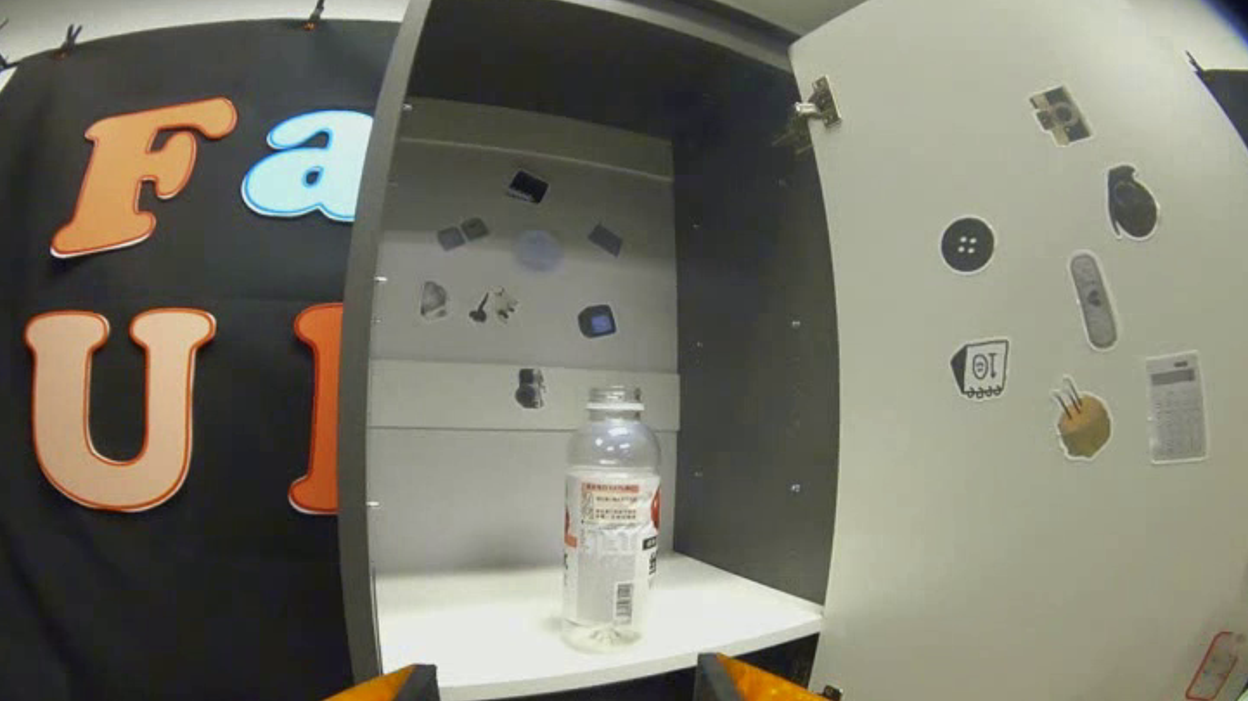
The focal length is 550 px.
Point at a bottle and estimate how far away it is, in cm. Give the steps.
Location: (613, 511)
Opposite edges: (566, 517), (658, 519)
Apparent span = sqrt((658 - 566)**2 + (519 - 517)**2) = 92 px
Physical span ~ 5.9 cm
Distance from the camera = focal length * physical span / apparent span = 550 * 5.9 / 92 = 35.3 cm
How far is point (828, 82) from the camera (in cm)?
37.1
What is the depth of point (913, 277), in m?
0.324
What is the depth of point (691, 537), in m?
0.612
